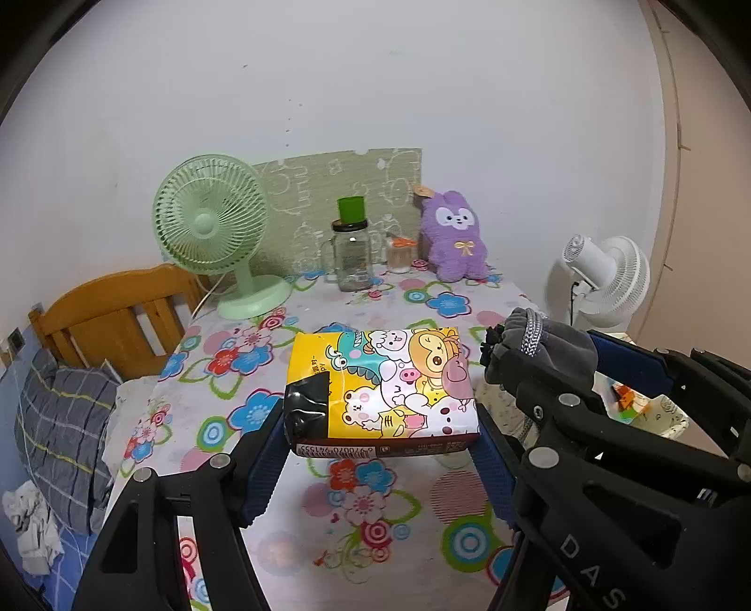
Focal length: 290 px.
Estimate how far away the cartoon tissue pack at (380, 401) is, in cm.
11.6
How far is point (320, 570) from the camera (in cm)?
18.2
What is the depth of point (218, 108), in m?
0.433
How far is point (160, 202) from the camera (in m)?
0.344
